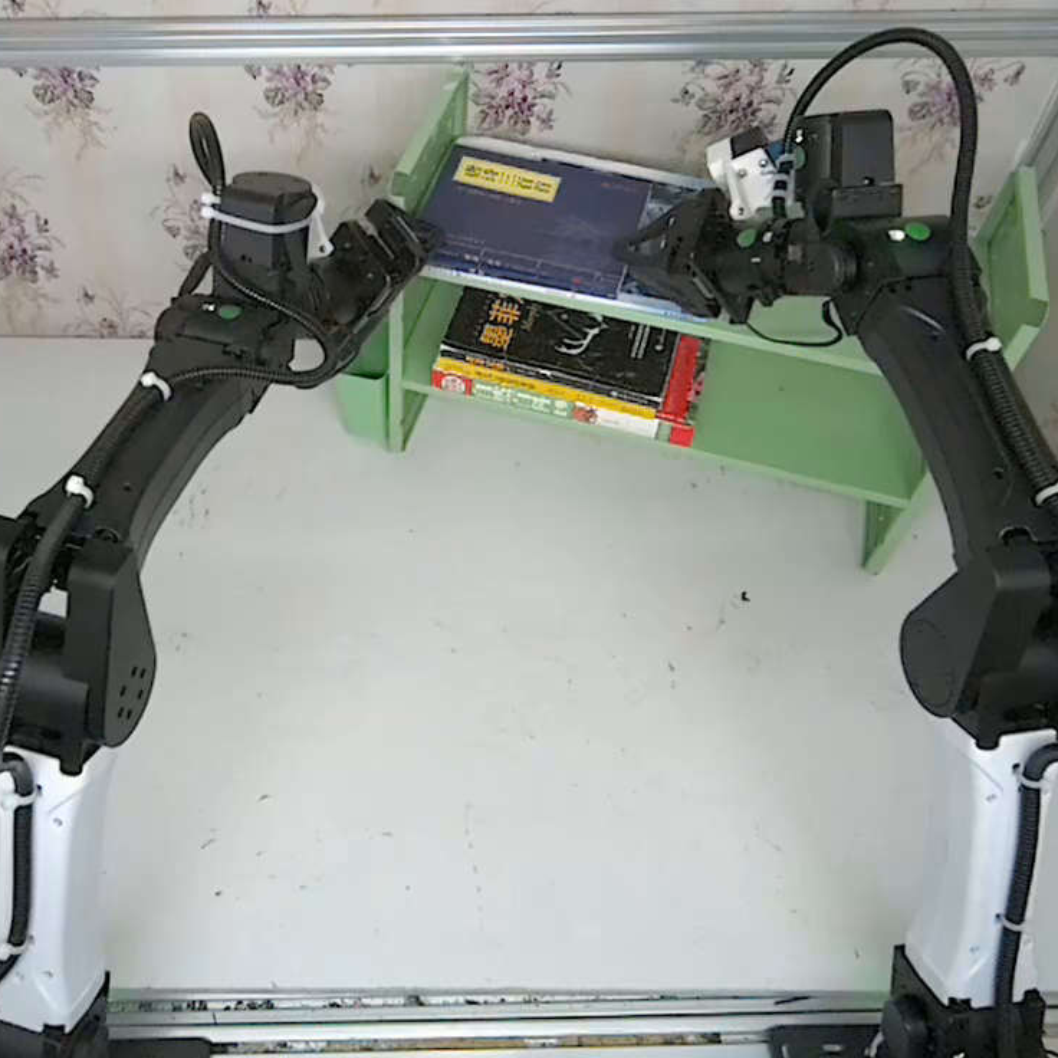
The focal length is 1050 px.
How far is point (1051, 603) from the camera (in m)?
0.602
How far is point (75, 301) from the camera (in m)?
1.236
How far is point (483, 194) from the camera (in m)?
0.943
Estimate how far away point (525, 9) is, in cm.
101.8
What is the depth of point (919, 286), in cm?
64.1
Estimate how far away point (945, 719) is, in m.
0.606
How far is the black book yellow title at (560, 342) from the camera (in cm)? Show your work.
Edges: (446, 319), (674, 364)
True size ≈ 21.7 cm
Apparent size = √((674 - 446)² + (364 - 319)²) = 232 px
Distance from the camera = focal length × true size / apparent size = 1050 × 21.7 / 232 = 98.2 cm
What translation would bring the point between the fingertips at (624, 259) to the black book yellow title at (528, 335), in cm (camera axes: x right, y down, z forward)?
-7.0, 5.3, 11.1
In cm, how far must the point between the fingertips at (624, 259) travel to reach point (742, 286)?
12.4
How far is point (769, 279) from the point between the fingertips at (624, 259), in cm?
14.7
